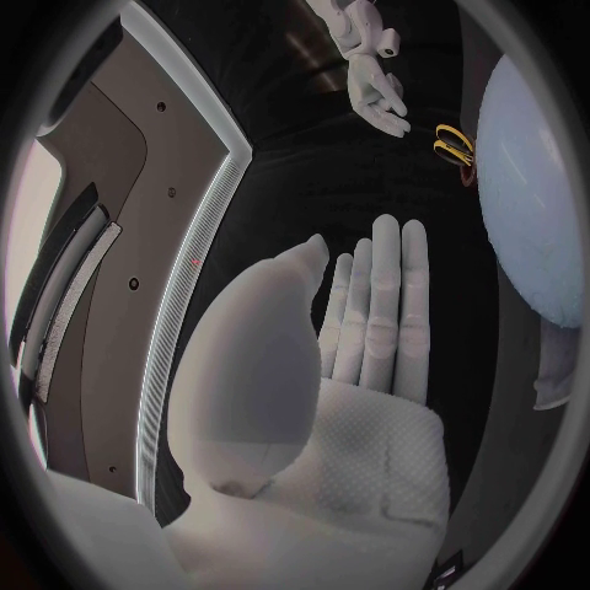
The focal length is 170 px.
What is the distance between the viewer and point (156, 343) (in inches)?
42.75

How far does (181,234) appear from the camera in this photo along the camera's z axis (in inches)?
43.71

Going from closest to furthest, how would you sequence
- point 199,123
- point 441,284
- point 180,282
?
1. point 441,284
2. point 199,123
3. point 180,282

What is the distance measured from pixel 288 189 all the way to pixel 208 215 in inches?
29.06

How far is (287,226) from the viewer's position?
3.074 feet

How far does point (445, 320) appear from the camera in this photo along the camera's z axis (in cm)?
48.4

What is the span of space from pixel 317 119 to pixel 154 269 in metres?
1.505

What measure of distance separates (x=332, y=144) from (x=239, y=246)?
859 mm

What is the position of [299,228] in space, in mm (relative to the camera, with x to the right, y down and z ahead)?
(16, -298, 892)

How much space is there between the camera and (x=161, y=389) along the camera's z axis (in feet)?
3.700

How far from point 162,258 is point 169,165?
0.563 m

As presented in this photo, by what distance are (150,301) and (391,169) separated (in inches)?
70.73

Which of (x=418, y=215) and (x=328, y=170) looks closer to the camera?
(x=418, y=215)

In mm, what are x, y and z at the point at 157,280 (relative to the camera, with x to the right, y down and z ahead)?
(-1084, -91, 1039)

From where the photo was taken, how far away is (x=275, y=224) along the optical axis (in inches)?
38.70

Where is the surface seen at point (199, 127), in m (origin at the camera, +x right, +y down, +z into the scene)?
(-0.717, -1.000, 0.870)

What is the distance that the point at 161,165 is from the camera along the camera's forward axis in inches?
31.36

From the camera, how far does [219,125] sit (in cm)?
94.7

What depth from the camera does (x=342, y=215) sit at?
2.588ft

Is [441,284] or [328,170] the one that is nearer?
[441,284]

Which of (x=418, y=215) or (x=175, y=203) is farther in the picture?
(x=175, y=203)

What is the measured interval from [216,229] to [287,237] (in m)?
0.787

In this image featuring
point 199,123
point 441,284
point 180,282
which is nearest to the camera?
point 441,284
